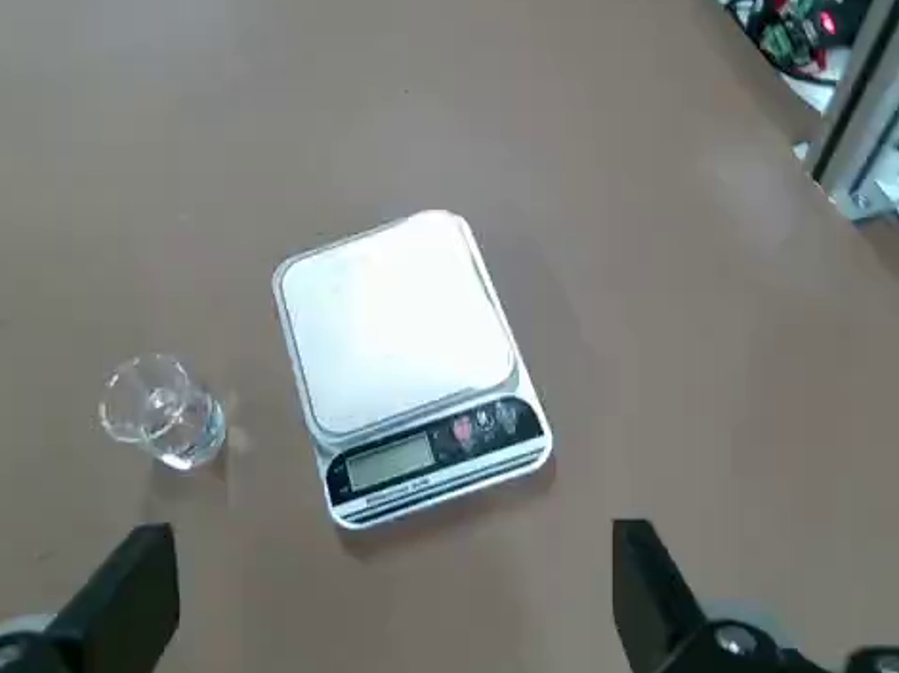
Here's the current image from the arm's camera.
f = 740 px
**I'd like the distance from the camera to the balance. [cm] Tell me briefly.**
Approximately 47.4 centimeters.

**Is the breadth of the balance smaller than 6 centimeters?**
Nope.

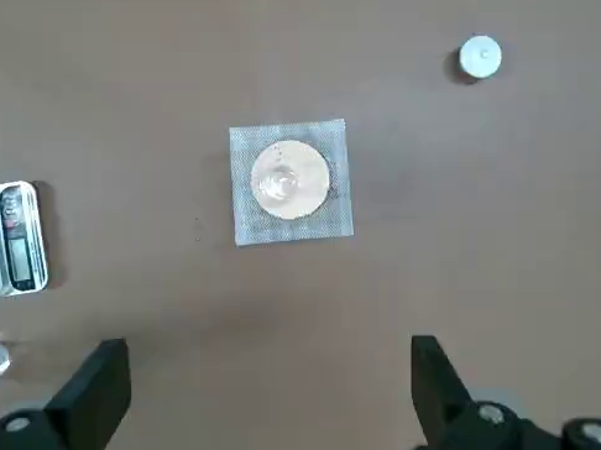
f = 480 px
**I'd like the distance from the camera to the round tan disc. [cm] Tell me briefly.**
Approximately 50.5 centimeters.

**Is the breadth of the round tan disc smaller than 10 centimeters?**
Yep.

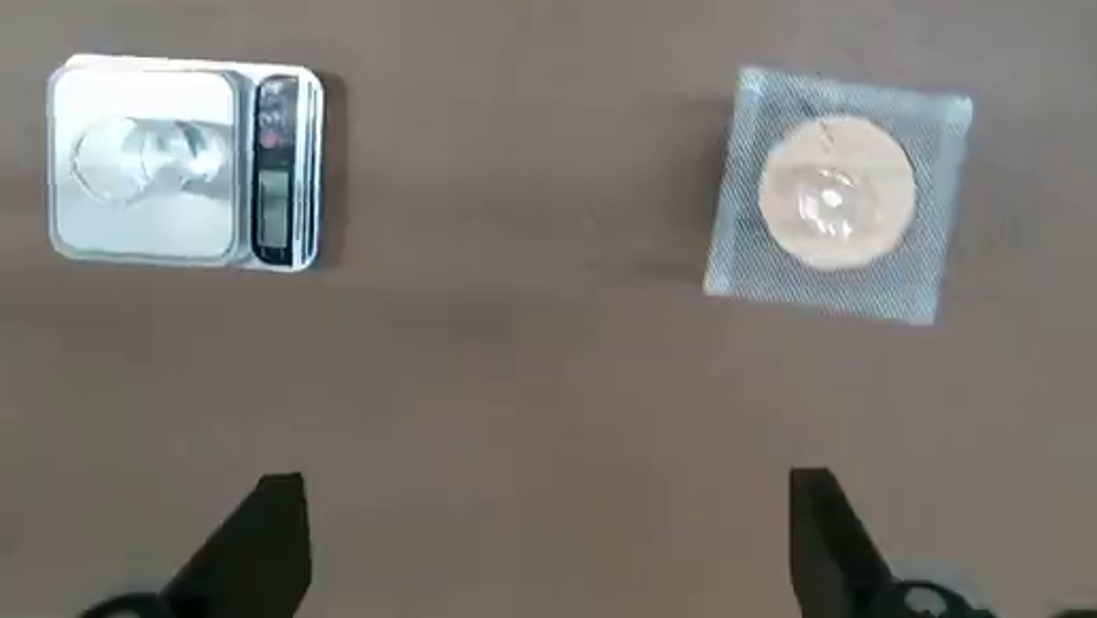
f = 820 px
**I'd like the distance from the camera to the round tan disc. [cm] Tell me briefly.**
Approximately 44.3 centimeters.

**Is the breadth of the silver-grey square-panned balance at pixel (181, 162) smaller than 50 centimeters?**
Yep.

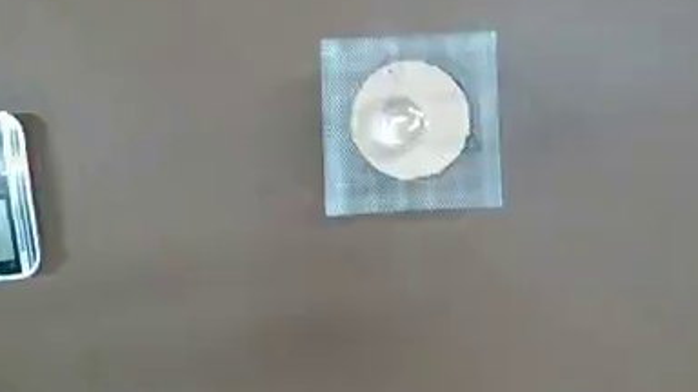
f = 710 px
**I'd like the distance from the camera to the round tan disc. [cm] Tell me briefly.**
Approximately 49.5 centimeters.

